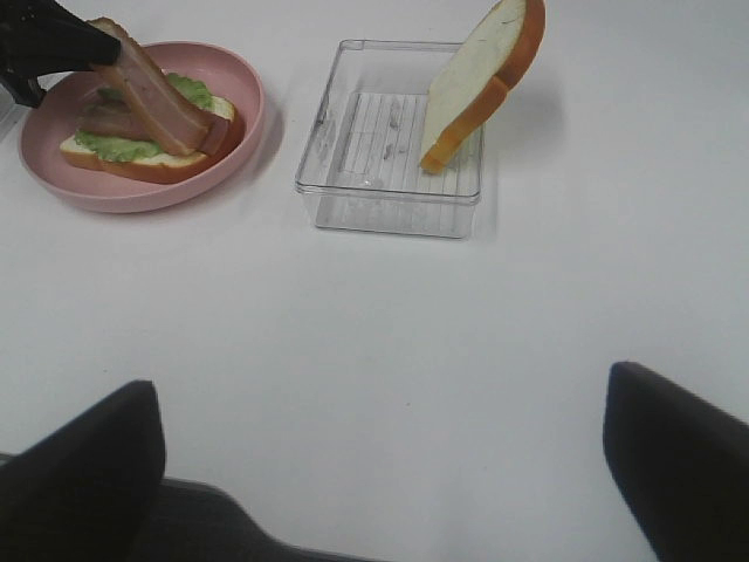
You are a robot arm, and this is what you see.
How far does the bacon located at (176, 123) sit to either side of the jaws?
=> Left 151 millimeters
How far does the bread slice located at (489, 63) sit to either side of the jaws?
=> Right 89 millimeters
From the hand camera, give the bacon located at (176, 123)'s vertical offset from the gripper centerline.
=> Up 6 millimeters
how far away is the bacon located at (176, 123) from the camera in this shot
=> 471 millimeters
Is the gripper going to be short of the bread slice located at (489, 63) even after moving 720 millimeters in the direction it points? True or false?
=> False
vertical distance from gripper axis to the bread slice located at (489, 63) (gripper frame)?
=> Up 53 millimeters
